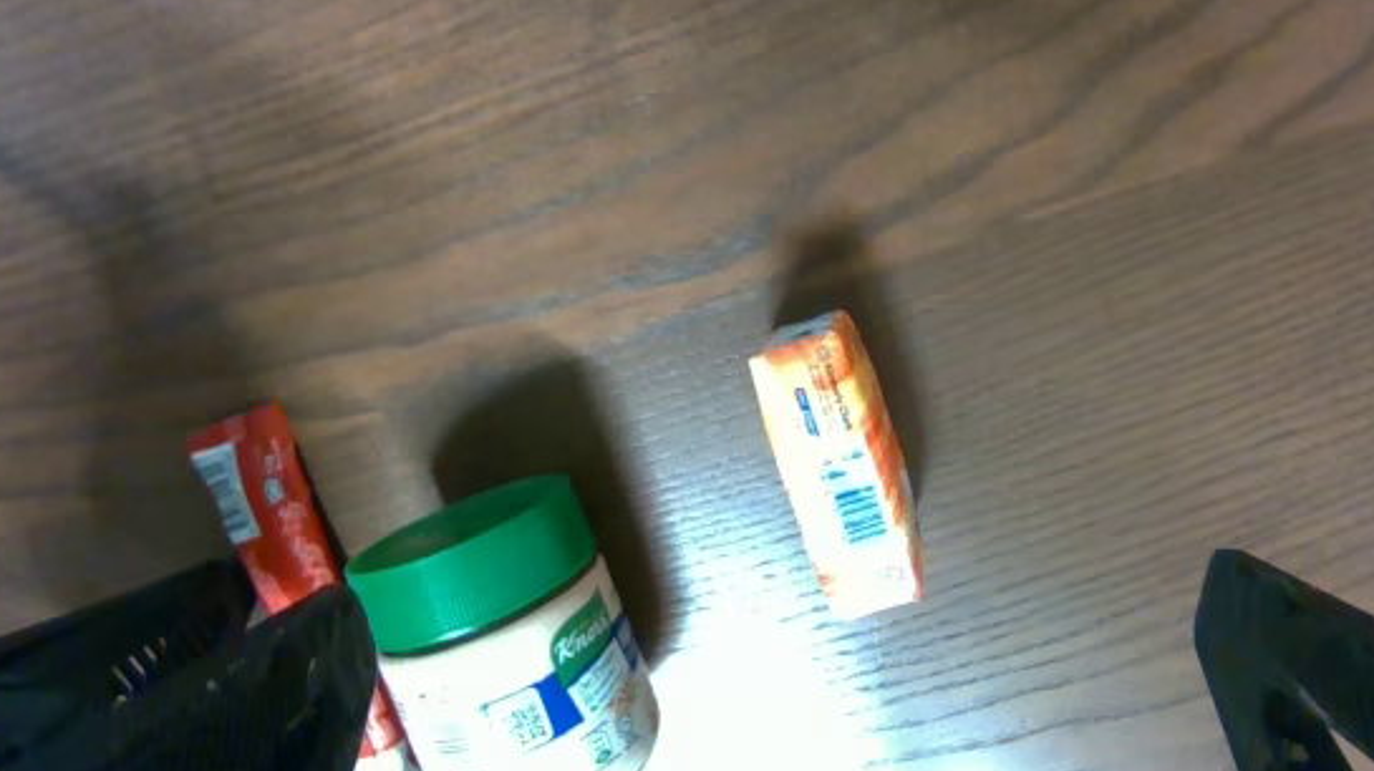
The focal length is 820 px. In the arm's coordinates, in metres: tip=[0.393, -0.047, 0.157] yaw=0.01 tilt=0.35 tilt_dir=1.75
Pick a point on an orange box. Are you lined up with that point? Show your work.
Orange box: at (840, 467)
Spot straight below the gripper: (792, 444)
Gap right in the image ≈ 0.012 m
Gap up in the image ≈ -0.005 m
Image right, in the arm's axes = (cos(yaw), sin(yaw)) = (cos(0.01), sin(0.01)) = (1.000, 0.010)
Image up, in the arm's axes = (-sin(yaw), cos(yaw)) = (-0.010, 1.000)
Move = gap right * image right + gap up * image up = 0.012 * (1.000, 0.010) + (-0.005) * (-0.010, 1.000) = (0.012, -0.005) m
New position = tip + move = (0.393, -0.047) + (0.012, -0.005) = (0.405, -0.052) m
Length of the move = sqrt(0.012^2 + (-0.005)^2) = 0.013 m
Lined up (within 0.02 m)? 0.013 < 0.02, so yes
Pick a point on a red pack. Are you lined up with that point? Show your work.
Red pack: at (243, 449)
Spot straight below the gripper: (792, 444)
Gap right in the image ≈ -0.179 m
Gap up in the image ≈ -0.014 m
Image right, in the arm's axes = (cos(yaw), sin(yaw)) = (cos(0.01), sin(0.01)) = (1.000, 0.010)
Image up, in the arm's axes = (-sin(yaw), cos(yaw)) = (-0.010, 1.000)
Move = gap right * image right + gap up * image up = -0.179 * (1.000, 0.010) + (-0.014) * (-0.010, 1.000) = (-0.179, -0.016) m
New position = tip + move = (0.393, -0.047) + (-0.179, -0.016) = (0.214, -0.063) m
Length of the move = sqrt((-0.179)^2 + (-0.016)^2) = 0.180 m
Lined up (within 0.02 m)? 0.180 >= 0.02, so no
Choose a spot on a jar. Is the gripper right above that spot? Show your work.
Jar: at (510, 661)
Spot straight below the gripper: (792, 444)
Gap right in the image ≈ -0.072 m
Gap up in the image ≈ -0.056 m
Image right, in the arm's axes = (cos(yaw), sin(yaw)) = (cos(0.01), sin(0.01)) = (1.000, 0.010)
Image up, in the arm's axes = (-sin(yaw), cos(yaw)) = (-0.010, 1.000)
Move = gap right * image right + gap up * image up = -0.072 * (1.000, 0.010) + (-0.056) * (-0.010, 1.000) = (-0.071, -0.057) m
New position = tip + move = (0.393, -0.047) + (-0.071, -0.057) = (0.322, -0.104) m
Length of the move = sqrt((-0.071)^2 + (-0.057)^2) = 0.091 m
Lined up (within 0.02 m)? 0.091 >= 0.02, so no
